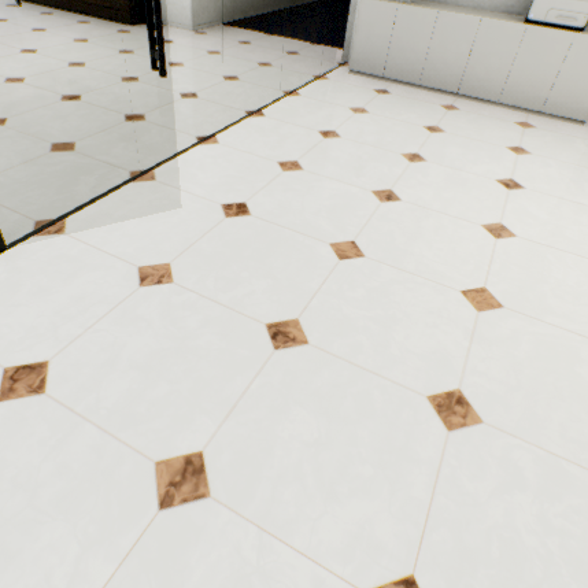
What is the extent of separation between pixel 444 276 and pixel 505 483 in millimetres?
1124

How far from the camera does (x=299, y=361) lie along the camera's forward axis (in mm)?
1889

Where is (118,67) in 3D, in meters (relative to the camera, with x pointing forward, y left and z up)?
(4.60, 1.93, 2.49)

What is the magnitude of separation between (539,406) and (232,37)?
20.4 ft

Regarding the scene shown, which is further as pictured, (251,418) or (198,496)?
(251,418)

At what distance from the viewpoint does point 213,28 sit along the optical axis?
21.0 ft

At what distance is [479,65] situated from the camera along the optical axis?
4.55 meters

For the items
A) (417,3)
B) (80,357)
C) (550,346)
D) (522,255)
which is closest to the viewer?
(80,357)

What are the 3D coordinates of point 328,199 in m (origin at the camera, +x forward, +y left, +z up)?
(2.91, -0.23, 0.64)

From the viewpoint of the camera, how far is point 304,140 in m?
3.60

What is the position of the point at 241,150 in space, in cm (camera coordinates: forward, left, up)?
(335, 41, 114)

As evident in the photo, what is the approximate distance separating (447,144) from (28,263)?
11.0 feet

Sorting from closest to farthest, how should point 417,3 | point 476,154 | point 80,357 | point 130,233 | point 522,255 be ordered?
point 80,357
point 130,233
point 522,255
point 476,154
point 417,3

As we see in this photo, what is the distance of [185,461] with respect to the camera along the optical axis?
1.52 meters

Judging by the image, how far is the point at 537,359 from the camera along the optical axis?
2033 millimetres

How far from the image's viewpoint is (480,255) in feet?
8.52

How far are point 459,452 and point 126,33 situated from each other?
6497 millimetres

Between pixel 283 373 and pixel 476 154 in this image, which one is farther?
pixel 476 154

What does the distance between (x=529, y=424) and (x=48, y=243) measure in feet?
7.95

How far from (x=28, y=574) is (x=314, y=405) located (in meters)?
1.01

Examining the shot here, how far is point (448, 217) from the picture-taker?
2888mm

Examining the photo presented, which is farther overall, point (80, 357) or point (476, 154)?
point (476, 154)

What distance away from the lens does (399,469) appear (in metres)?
1.59
